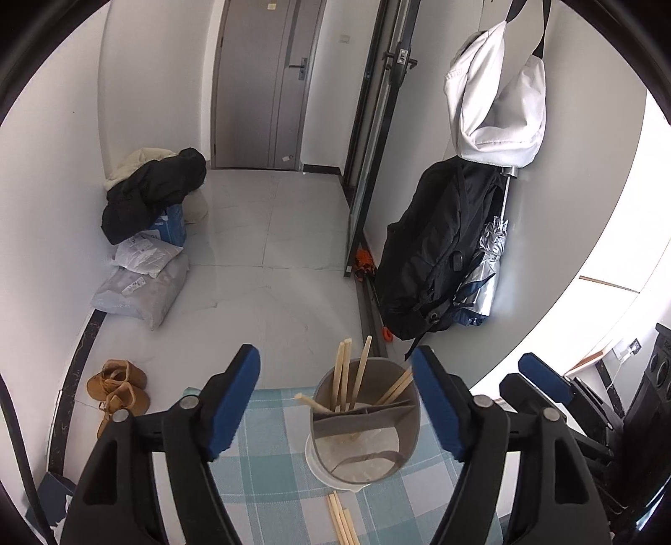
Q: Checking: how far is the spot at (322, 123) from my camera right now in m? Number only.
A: 1.983
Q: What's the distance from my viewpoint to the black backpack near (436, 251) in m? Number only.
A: 0.461
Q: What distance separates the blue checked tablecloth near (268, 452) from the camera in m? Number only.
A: 0.298
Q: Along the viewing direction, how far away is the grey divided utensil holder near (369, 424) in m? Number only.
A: 0.246
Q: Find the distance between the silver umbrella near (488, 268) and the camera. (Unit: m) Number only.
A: 0.429
